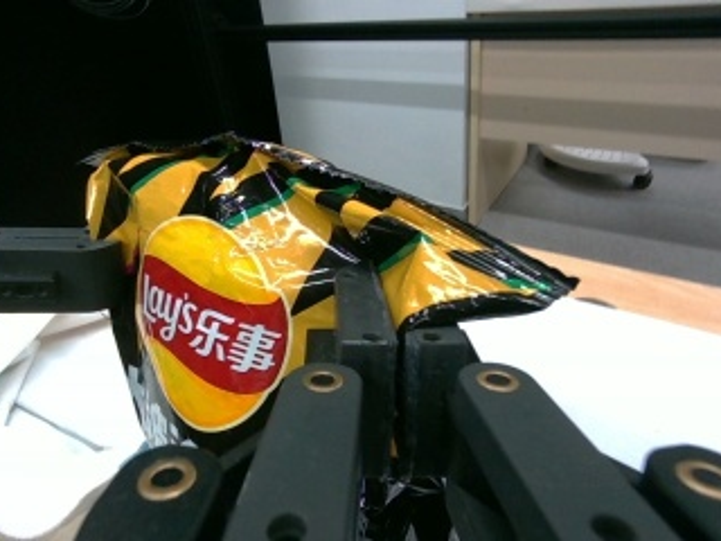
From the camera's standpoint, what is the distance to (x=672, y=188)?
1.757m

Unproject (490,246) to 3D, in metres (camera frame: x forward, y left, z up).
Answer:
(0.118, -0.031, 0.006)

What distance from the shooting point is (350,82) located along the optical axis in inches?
62.73

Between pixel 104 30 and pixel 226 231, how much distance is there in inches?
58.82

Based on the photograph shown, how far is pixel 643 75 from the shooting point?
1.216 metres

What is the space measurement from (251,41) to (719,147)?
1261 mm

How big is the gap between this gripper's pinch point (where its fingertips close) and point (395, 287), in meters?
0.007

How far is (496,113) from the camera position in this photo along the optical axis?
57.16 inches

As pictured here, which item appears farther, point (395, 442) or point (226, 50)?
point (226, 50)

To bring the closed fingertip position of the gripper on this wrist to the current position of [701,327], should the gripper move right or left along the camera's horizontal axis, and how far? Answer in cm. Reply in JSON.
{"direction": "right", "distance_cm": 27.7}

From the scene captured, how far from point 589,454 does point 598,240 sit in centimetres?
166.2

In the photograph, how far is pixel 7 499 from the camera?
309 millimetres

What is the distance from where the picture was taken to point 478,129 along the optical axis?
4.933 ft

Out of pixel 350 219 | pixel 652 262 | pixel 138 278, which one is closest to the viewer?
pixel 350 219

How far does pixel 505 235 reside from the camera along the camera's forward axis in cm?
163.2

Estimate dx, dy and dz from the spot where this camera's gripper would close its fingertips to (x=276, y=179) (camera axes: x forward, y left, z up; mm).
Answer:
(40, 30, 37)

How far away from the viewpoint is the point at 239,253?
0.427 feet

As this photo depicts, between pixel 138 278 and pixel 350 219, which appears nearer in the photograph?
pixel 350 219

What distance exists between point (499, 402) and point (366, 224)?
0.069m

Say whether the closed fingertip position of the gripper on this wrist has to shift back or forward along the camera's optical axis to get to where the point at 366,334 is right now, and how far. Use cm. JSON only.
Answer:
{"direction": "back", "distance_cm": 3.0}

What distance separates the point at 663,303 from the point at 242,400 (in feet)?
1.429

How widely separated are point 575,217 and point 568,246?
0.182 meters

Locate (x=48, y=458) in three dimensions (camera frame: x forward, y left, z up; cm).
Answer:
(34.2, 22.8, -13.7)

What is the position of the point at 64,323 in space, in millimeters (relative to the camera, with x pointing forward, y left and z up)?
(459, 288, -52)

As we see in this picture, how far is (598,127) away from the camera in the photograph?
52.73 inches

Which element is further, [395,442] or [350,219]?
[350,219]

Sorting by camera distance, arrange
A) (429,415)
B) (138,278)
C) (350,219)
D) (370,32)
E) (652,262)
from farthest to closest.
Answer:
1. (652,262)
2. (370,32)
3. (138,278)
4. (350,219)
5. (429,415)
